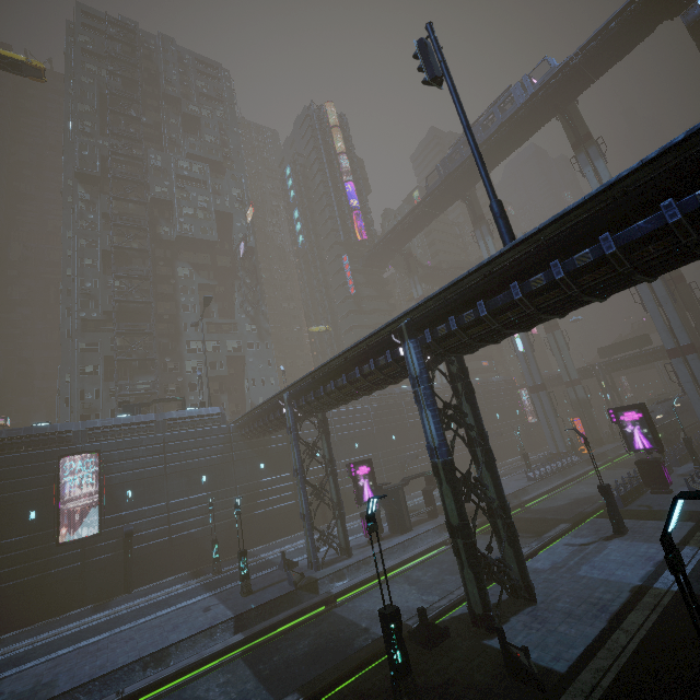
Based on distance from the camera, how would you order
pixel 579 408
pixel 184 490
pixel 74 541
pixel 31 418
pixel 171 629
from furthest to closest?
pixel 31 418 > pixel 579 408 > pixel 184 490 > pixel 74 541 > pixel 171 629

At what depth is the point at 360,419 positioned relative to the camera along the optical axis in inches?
1761

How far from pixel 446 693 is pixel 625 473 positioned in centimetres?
3731

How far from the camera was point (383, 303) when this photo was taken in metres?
71.1

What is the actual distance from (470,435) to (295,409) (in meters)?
15.0

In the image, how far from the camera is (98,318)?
45.4 meters

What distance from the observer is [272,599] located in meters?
19.9

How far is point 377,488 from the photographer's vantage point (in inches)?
1113

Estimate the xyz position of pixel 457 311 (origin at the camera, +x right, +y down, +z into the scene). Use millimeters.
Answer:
(4117, -1484, 13375)

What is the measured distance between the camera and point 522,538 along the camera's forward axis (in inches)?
950

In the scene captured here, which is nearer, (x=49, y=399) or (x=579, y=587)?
(x=579, y=587)

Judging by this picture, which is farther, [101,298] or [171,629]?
[101,298]

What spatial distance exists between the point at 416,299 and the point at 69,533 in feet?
186

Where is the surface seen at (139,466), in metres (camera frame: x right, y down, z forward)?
(-18.46, 10.21, 30.69)

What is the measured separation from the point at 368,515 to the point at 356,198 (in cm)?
7351

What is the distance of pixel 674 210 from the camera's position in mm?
8094

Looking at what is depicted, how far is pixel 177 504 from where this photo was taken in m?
31.2

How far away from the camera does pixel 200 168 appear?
58.1 m

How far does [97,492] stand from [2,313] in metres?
60.8

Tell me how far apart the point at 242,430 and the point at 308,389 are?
1542 centimetres

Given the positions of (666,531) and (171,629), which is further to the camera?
(171,629)

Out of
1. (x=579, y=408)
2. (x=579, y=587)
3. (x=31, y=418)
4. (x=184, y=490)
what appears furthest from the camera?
(x=31, y=418)

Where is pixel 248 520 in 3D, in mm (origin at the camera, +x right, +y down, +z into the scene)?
(-9801, 16476, 33906)
